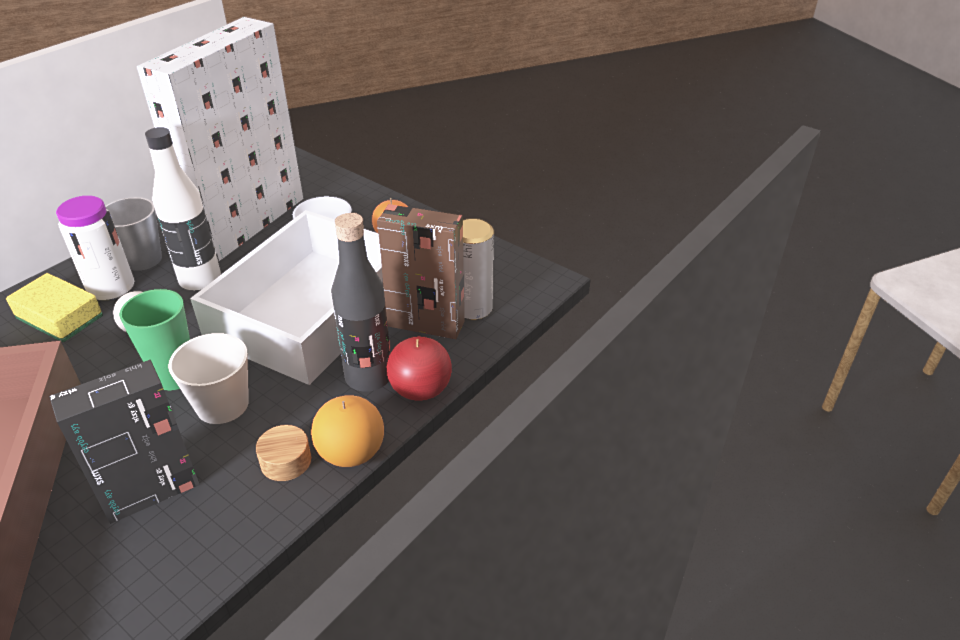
[request] From where this photo was taken, how far away is the bin near (283, 298)? A rough figure will do. Tell me briefly.
[reply] Close to 43 inches.
[request] Please report the distance between the lens and the surface at (161, 99). A rough figure will do. Tell me briefly.
[reply] Roughly 40 inches.
[request] Is the box near (125, 440) more than 40 inches from where the picture was taken? Answer yes or no.
[reply] no
